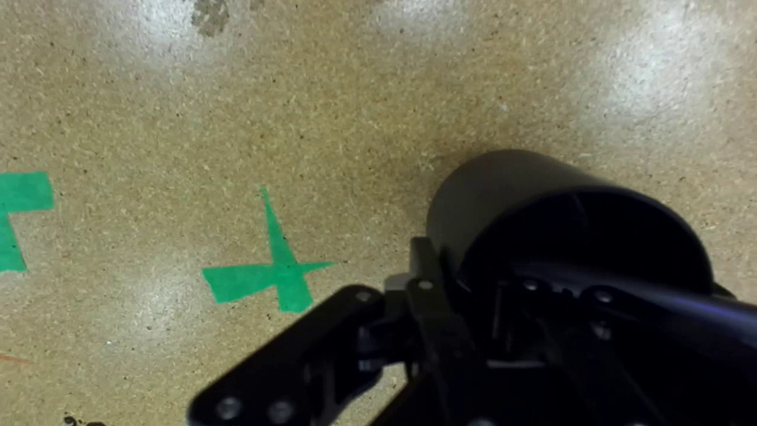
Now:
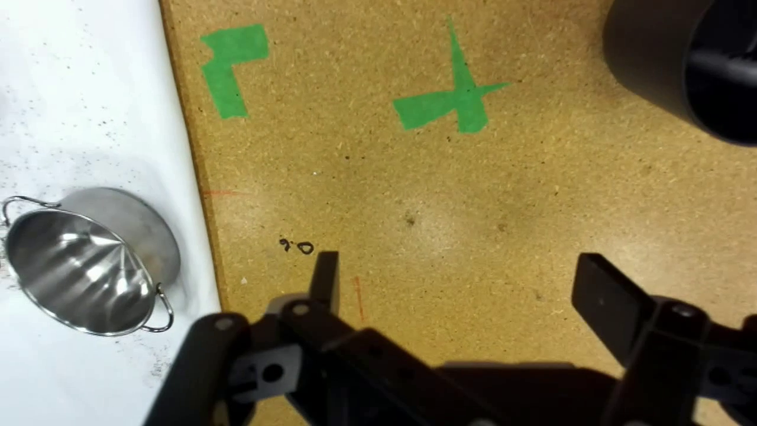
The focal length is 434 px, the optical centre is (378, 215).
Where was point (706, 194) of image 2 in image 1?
hidden
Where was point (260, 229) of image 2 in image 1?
[40, 403]
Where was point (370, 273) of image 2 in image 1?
out of view
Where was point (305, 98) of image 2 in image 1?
[98, 257]
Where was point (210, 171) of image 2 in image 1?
out of view
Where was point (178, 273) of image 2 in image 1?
out of view
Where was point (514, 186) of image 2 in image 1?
hidden
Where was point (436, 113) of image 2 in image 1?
[253, 287]
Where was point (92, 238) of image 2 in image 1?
out of view
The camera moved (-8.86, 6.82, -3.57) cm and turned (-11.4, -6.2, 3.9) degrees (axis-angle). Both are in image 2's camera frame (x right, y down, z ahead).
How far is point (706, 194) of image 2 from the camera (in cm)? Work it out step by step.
In image 1: hidden, so can't triangulate
Estimated depth ~ 31.9 cm
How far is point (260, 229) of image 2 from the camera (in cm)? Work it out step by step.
In image 1: (40, 403)
Lens distortion: small
With the camera's turn undone = (40, 403) rotated by (11.4, 6.2, -3.9) degrees = (137, 316)
Disparity in x = 137 - 260 = -123 px
Pixels from centre = 137 - 378 = -241 px
Depth = (focal length * move right - pixels from centre * move ahead) / disparity = (434 * (-8.86) - (-241) * (-3.57)) / (-123) = (-3845.24 - 860.37) / (-123) = -4705.61 / (-123) = 38.3 cm
